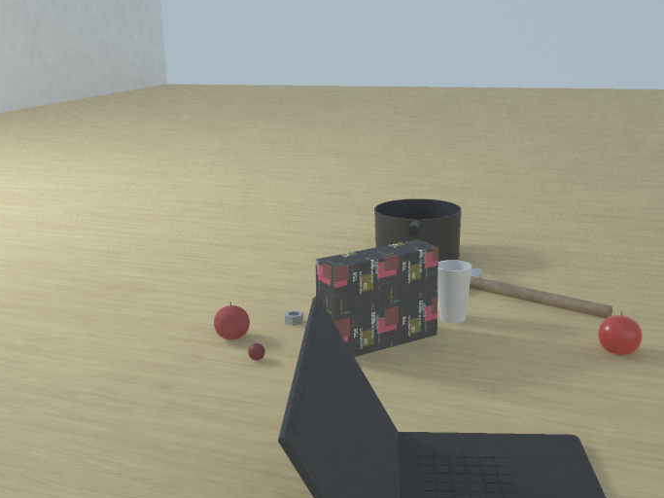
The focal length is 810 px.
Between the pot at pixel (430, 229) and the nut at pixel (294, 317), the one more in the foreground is the nut.
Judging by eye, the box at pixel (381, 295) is 1.36 m from the camera.
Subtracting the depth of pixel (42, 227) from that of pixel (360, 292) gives -0.90 m.
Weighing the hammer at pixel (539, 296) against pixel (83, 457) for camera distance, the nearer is pixel (83, 457).
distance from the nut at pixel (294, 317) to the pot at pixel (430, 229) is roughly 0.44 m
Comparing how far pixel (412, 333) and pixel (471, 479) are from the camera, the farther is pixel (412, 333).
